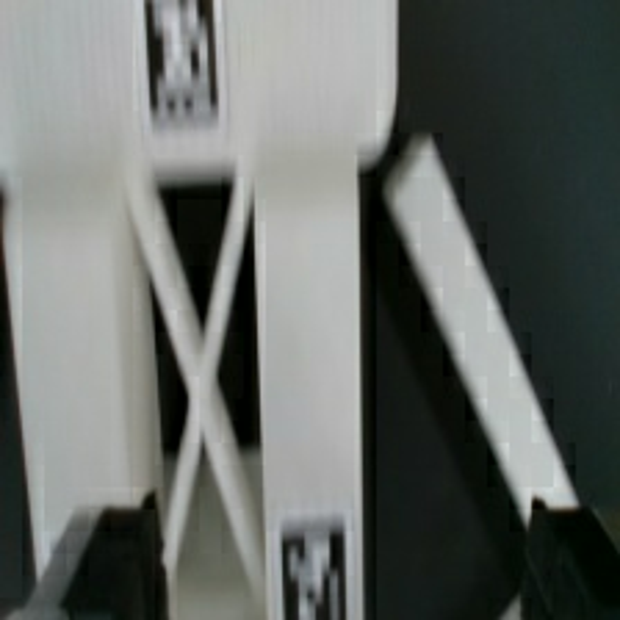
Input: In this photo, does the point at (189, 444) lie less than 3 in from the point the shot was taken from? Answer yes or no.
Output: no
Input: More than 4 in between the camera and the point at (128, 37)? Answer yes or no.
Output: yes
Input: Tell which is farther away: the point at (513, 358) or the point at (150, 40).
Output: the point at (513, 358)
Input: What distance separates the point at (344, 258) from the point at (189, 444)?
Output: 2.4 in
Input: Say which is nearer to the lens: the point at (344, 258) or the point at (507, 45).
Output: the point at (344, 258)
